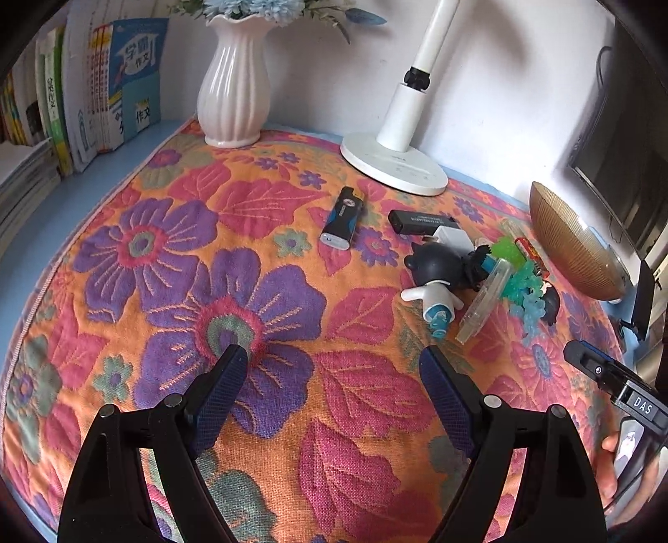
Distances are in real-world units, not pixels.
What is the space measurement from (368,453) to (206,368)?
8.9 centimetres

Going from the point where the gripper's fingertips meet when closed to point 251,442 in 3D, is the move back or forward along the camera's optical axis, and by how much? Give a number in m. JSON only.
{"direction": "back", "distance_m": 0.036}

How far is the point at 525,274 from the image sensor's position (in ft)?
0.586

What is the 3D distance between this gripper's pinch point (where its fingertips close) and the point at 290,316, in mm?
30

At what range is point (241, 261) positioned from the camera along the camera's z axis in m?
0.159

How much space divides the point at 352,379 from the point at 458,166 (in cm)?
47.9

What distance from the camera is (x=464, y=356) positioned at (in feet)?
0.503

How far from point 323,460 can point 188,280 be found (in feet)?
0.407

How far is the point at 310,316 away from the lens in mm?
148

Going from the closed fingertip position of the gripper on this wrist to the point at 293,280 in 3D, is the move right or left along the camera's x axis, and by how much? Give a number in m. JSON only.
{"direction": "left", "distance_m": 0.023}

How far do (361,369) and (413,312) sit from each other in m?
0.059

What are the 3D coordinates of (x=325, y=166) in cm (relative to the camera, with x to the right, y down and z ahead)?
(-0.6, -12.9, 27.3)

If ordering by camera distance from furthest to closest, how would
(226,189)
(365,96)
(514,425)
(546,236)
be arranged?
(365,96) > (546,236) > (226,189) > (514,425)

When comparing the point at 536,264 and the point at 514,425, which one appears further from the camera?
the point at 536,264

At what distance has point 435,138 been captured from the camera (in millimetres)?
393

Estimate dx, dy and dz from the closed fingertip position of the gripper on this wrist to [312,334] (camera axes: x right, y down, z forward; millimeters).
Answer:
(-10, -4, 10)

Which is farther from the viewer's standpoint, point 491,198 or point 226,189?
point 491,198

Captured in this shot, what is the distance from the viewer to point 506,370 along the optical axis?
15.2 centimetres

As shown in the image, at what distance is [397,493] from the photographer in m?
0.091

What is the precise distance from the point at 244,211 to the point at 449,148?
41.3cm

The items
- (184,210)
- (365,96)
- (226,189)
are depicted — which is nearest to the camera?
(184,210)

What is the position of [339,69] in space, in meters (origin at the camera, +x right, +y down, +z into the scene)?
(0.013, -0.329, 0.305)

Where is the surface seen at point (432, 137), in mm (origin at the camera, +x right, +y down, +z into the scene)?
(185, -259, 393)

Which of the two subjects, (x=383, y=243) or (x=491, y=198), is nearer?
(x=383, y=243)

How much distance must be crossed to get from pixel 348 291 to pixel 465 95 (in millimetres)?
428

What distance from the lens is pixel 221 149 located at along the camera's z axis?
256 mm

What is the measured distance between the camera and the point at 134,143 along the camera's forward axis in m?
0.264
